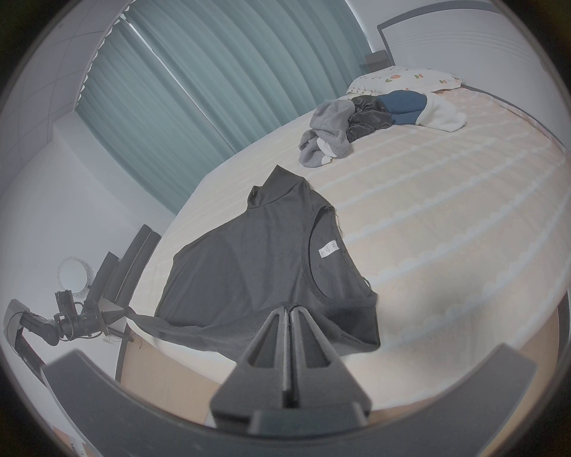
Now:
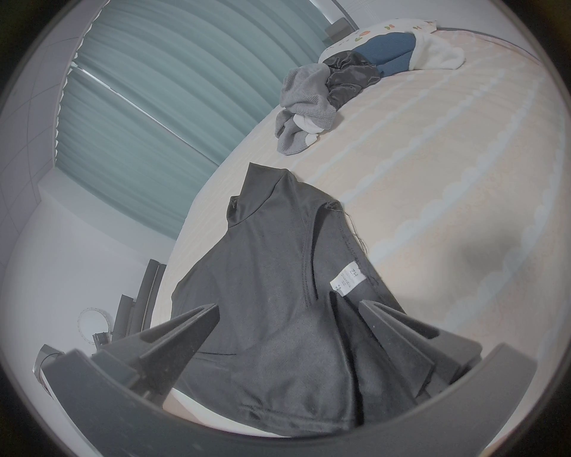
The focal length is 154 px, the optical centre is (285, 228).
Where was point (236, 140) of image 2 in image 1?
[257, 134]
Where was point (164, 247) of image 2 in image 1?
[159, 215]
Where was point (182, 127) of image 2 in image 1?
[210, 108]
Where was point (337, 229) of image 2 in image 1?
[329, 222]
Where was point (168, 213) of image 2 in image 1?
[172, 185]
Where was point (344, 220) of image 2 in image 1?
[334, 218]
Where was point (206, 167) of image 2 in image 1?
[224, 151]
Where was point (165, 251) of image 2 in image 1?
[159, 220]
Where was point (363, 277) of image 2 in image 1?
[338, 248]
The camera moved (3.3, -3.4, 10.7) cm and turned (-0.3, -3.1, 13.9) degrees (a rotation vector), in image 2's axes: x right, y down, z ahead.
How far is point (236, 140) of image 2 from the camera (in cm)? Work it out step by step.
In image 1: (257, 134)
Lens distortion: too large to triangulate
Estimated depth ≈ 137.1 cm
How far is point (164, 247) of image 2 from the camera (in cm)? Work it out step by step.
In image 1: (159, 215)
Lens distortion: too large to triangulate
Estimated depth ≈ 211.9 cm
